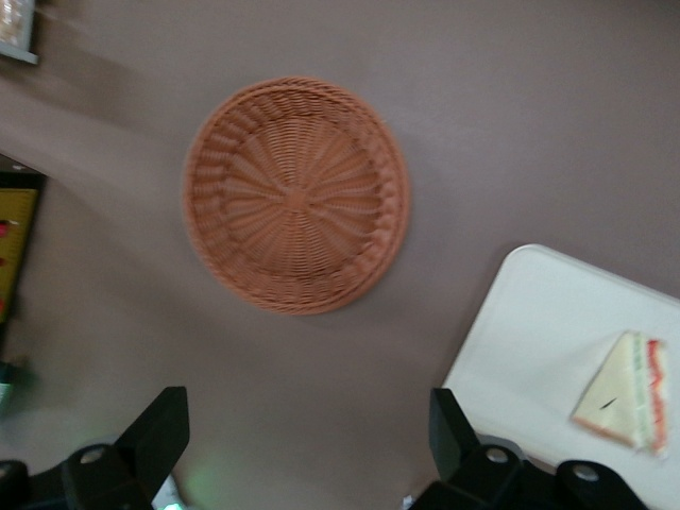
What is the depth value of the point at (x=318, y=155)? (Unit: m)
Roughly 0.539 m.
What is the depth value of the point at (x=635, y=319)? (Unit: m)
Roughly 0.522 m.
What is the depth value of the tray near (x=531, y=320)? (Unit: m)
Roughly 0.542 m.
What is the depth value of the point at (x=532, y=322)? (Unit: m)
Roughly 0.542 m.
